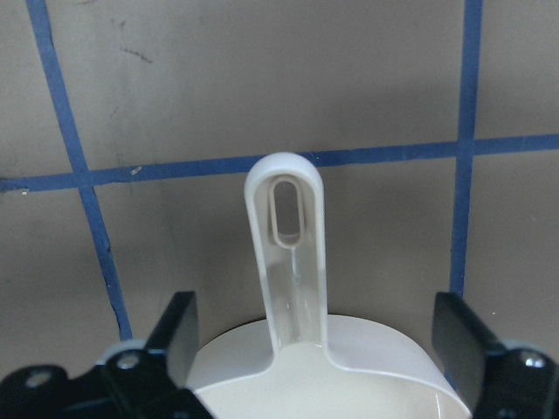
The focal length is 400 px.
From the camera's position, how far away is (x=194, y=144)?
0.246 m

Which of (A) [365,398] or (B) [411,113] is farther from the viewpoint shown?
(A) [365,398]

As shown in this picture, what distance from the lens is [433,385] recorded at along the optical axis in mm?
218

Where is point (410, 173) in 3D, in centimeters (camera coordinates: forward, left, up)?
(24.9, -7.9, 2.2)

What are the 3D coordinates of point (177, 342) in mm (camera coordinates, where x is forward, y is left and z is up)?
(119, 31, -39)

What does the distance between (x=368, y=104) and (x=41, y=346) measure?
28.4cm

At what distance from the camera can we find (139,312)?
11.14 inches

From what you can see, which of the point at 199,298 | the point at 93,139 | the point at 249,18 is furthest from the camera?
the point at 199,298

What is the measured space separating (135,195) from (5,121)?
8.8 cm

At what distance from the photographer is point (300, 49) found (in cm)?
22.9

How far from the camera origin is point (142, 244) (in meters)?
0.267

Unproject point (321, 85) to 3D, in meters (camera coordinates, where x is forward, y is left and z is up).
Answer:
(0.234, -0.022, 0.072)

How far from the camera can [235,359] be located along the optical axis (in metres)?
0.247

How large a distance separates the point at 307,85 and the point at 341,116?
0.027 meters

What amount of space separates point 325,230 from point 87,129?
159 millimetres

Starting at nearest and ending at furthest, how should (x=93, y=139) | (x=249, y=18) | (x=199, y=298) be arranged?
(x=249, y=18) < (x=93, y=139) < (x=199, y=298)

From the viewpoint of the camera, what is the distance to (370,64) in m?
0.230

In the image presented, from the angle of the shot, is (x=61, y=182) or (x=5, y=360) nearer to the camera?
(x=61, y=182)

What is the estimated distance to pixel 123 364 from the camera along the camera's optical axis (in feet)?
0.317

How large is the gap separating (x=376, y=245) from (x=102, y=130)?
186 mm

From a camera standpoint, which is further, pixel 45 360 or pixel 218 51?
pixel 45 360

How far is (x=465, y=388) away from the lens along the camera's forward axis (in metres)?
0.118

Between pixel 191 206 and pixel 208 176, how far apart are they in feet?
0.075
